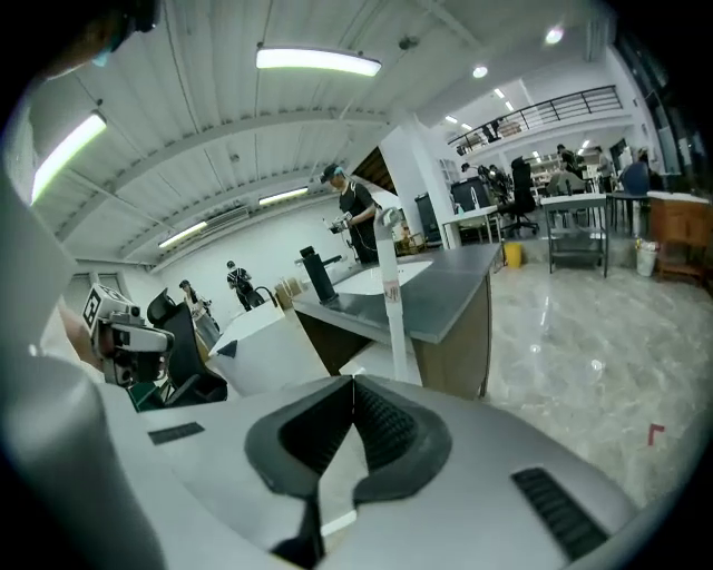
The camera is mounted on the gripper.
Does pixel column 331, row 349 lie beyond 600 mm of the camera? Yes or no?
yes
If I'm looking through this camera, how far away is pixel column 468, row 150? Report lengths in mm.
Depth: 4000 mm.
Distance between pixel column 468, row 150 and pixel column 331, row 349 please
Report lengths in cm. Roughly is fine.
Best guess: 695 cm.
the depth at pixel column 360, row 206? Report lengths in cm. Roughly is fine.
Estimated at 157 cm.
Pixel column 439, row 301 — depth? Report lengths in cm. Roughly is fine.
It's about 28 cm away.
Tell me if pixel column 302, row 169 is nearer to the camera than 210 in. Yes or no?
yes
